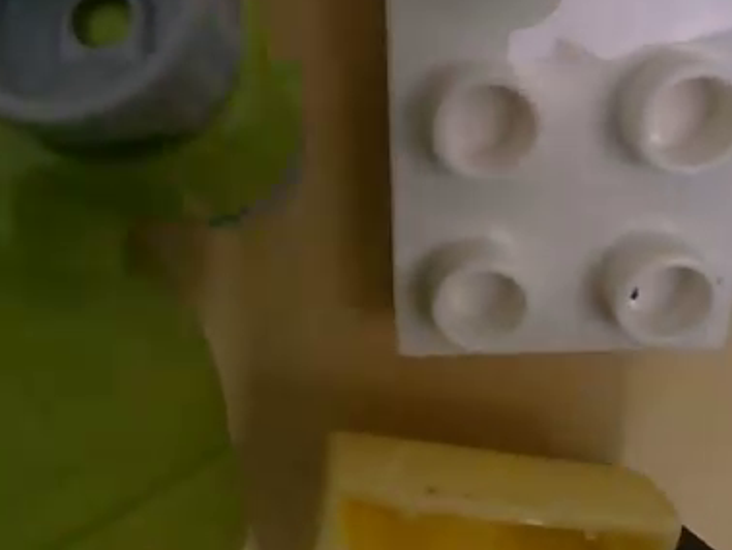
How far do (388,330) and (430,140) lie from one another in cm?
2.8

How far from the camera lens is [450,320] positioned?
70 millimetres

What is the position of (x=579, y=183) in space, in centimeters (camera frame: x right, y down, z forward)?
(1.9, -0.8, 6.6)

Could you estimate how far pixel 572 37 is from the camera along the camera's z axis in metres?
0.061

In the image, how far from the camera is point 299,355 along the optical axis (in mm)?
88

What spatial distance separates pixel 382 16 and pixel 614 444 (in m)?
0.058

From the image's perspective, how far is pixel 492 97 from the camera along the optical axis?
0.207 ft

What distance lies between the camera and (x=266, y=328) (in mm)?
86

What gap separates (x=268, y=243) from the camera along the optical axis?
0.082m

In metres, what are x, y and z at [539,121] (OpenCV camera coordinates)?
(0.014, -0.013, 0.062)

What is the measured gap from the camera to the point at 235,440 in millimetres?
93

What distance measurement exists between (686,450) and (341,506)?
4.8 cm

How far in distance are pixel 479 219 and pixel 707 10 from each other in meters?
0.025

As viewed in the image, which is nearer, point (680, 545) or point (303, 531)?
point (680, 545)

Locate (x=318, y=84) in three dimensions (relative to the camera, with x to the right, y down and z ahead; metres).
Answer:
(-0.005, -0.019, 0.074)

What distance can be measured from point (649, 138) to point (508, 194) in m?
0.012

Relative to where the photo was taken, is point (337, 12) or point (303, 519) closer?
point (337, 12)

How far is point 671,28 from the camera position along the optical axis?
0.060 meters

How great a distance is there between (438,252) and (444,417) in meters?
0.030

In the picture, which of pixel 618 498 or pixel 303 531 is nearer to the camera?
pixel 618 498

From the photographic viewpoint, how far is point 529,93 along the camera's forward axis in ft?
0.201
